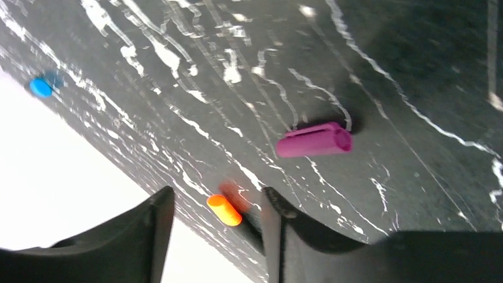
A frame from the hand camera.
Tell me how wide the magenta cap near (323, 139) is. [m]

0.014 metres

